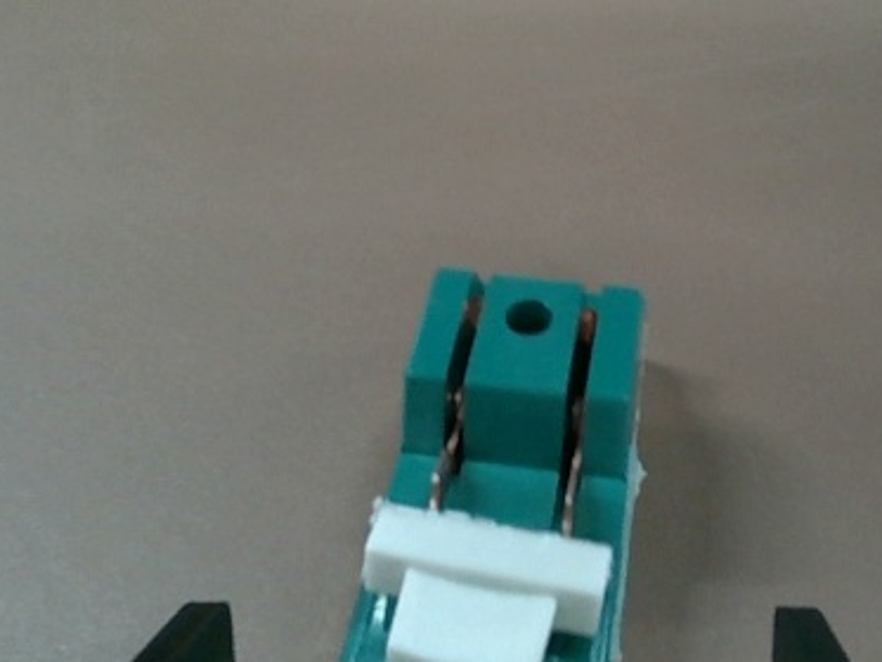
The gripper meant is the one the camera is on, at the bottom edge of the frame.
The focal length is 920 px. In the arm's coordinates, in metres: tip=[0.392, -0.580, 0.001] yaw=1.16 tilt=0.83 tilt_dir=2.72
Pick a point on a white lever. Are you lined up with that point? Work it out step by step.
White lever: at (478, 589)
Where the gripper would land if it went straight down: (503, 659)
Error right in the image: about -0.002 m
Error up in the image: about -0.003 m
Image right, in the arm's axes = (cos(yaw), sin(yaw)) = (cos(1.16), sin(1.16)) = (0.399, 0.917)
Image up, in the arm's axes = (-sin(yaw), cos(yaw)) = (-0.917, 0.399)
Move = error right * image right + error up * image up = -0.002 * (0.399, 0.917) + (-0.003) * (-0.917, 0.399) = (0.002, -0.003) m
Goal = tip + move = (0.392, -0.580) + (0.002, -0.003) = (0.394, -0.583) m
Length of the move = sqrt(0.002^2 + (-0.003)^2) = 0.004 m
Lined up (within 0.02 m)? 0.004 < 0.02, so yes
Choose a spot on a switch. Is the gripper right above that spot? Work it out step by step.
Switch: at (509, 400)
Where the gripper would land if it went straight down: (503, 659)
Error right in the image: about 0.001 m
Error up in the image: about 0.032 m
Image right, in the arm's axes = (cos(yaw), sin(yaw)) = (cos(1.16), sin(1.16)) = (0.399, 0.917)
Image up, in the arm's axes = (-sin(yaw), cos(yaw)) = (-0.917, 0.399)
Move = error right * image right + error up * image up = 0.001 * (0.399, 0.917) + 0.032 * (-0.917, 0.399) = (-0.029, 0.014) m
Goal = tip + move = (0.392, -0.580) + (-0.029, 0.014) = (0.363, -0.566) m
Length of the move = sqrt((-0.029)^2 + 0.014^2) = 0.032 m
Lined up (within 0.02 m)? 0.032 >= 0.02, so no
